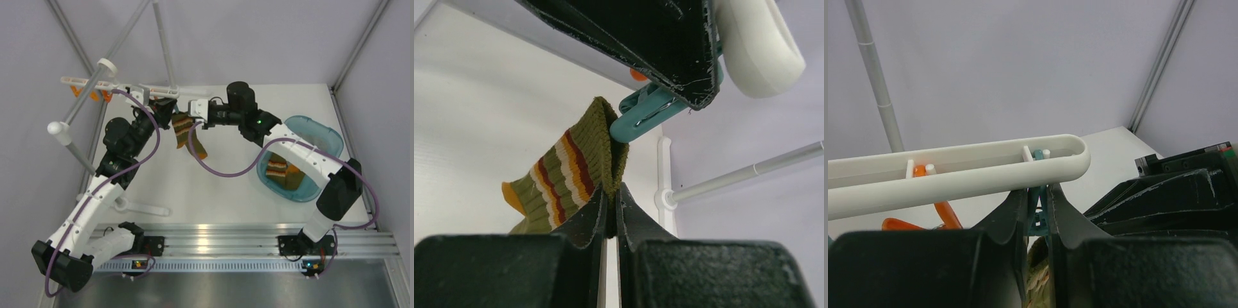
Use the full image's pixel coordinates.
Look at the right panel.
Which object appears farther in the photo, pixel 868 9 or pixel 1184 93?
pixel 1184 93

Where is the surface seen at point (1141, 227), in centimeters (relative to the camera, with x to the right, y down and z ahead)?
(6.9, 4.7, 16.2)

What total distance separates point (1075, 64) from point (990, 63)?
24.7cm

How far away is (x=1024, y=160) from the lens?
0.402ft

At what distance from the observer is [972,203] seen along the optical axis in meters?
0.609

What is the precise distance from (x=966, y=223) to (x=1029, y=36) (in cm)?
44.6

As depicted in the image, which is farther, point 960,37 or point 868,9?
point 960,37

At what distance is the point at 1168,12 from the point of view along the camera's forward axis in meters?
0.729

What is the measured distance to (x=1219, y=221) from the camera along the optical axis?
129 mm

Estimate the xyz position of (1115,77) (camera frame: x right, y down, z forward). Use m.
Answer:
(0.251, -0.244, 0.791)

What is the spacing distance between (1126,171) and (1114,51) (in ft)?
1.177

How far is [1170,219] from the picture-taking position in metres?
0.148

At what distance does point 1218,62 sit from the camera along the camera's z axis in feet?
2.304

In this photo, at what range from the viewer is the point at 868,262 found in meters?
0.031

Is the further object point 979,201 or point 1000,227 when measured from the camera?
point 979,201

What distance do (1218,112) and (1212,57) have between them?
0.159 meters

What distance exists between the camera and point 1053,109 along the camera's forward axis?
2.435ft

